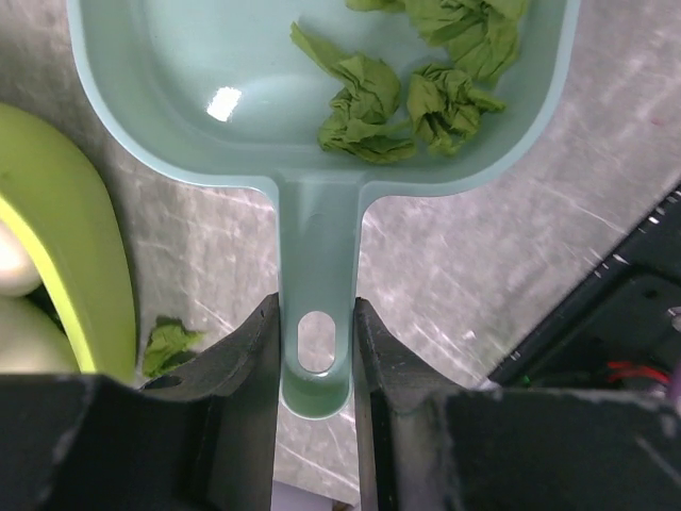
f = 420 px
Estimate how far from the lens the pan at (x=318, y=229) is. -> 12.8 cm
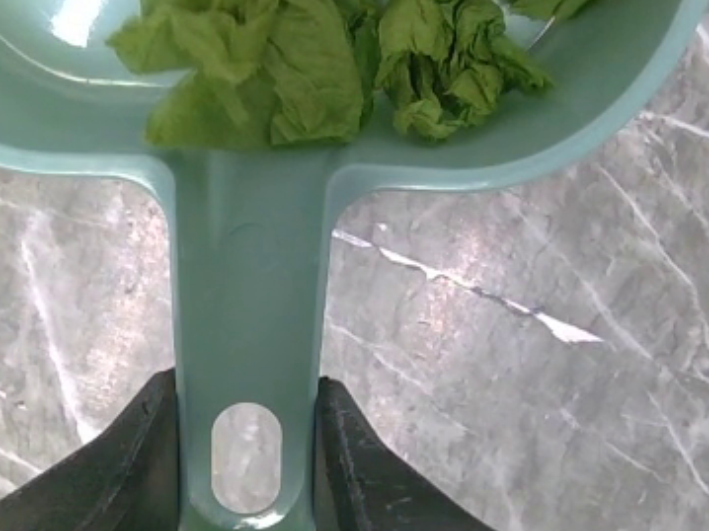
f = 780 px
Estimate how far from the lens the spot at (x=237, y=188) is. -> 12.7 cm
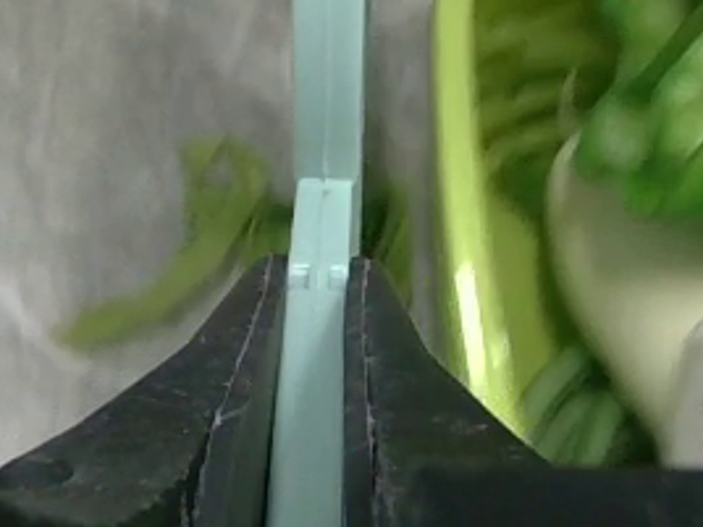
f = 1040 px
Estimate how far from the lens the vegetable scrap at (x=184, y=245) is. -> 28.0 cm
